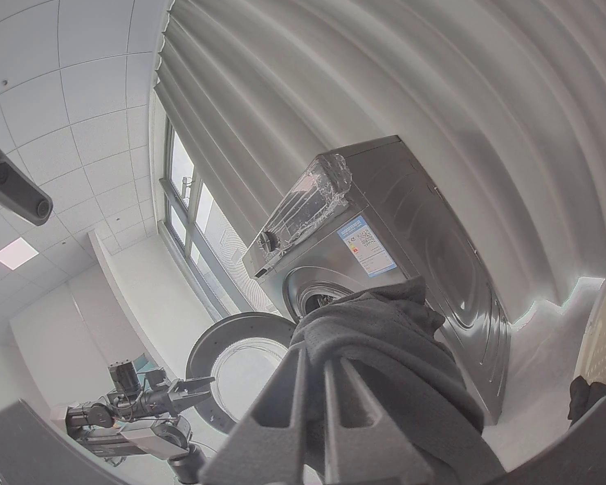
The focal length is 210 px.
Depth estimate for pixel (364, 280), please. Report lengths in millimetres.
Approx. 409 millimetres

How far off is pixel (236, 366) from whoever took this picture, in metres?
Approx. 0.618 metres

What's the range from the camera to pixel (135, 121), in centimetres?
Approx. 176.4 centimetres

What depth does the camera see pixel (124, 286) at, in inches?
Approx. 120.3 inches

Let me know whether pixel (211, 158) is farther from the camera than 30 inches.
Yep

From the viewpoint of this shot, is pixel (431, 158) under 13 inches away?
Nope

